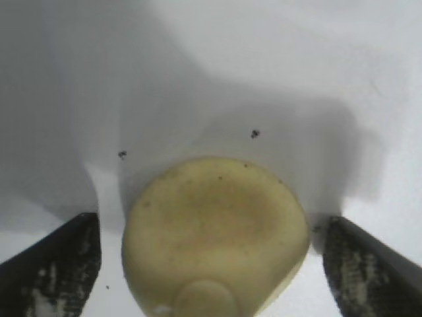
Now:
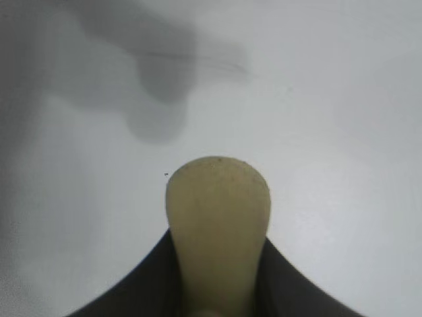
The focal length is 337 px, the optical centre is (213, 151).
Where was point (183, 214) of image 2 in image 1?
moved
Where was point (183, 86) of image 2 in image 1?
out of view
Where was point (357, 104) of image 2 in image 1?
out of view
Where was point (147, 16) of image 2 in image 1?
out of view
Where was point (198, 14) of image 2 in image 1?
out of view
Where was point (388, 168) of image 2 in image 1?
out of view
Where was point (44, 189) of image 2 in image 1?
out of view
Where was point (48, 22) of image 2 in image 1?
out of view
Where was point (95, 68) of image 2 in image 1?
out of view
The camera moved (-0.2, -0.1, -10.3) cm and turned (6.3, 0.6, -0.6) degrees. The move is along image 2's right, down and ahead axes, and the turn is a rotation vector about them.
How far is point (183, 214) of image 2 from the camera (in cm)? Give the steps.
Same point in image 1: it moved, so can't triangulate
Depth ≈ 9.9 cm
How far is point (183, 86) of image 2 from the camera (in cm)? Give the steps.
Same point in image 1: out of view, so can't triangulate
Depth ≈ 20.8 cm
